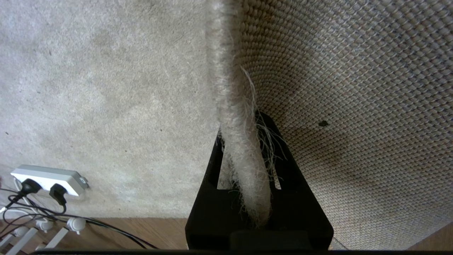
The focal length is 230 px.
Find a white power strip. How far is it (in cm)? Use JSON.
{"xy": [47, 178], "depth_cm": 52.9}
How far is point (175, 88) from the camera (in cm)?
29.9
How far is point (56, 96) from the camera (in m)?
0.374
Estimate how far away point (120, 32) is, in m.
0.267
